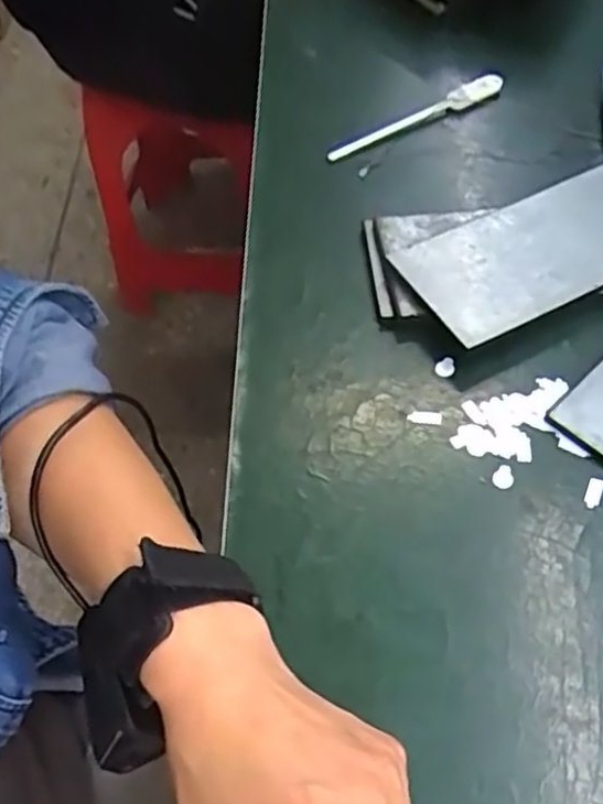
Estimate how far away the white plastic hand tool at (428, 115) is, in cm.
52.2
